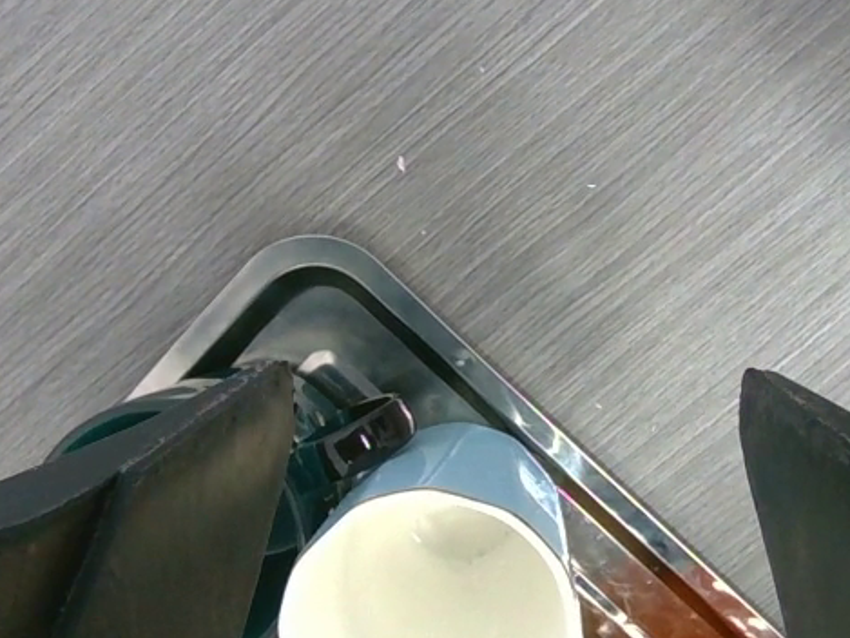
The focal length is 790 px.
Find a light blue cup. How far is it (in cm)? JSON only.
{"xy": [428, 626], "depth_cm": 23.4}
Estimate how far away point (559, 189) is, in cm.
31.2
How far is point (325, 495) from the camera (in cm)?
24.4
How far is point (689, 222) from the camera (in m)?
0.313
